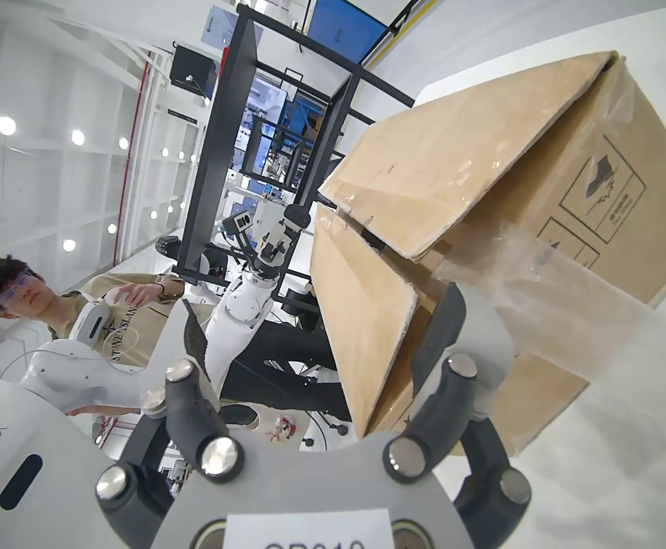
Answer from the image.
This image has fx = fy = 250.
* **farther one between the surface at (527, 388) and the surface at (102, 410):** The surface at (102, 410)
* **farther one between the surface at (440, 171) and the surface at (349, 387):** The surface at (349, 387)
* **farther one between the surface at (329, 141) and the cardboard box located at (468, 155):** The surface at (329, 141)
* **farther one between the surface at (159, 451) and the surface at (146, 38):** The surface at (146, 38)
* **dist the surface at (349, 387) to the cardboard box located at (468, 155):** 0.170 meters
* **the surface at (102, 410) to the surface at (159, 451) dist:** 0.717 meters
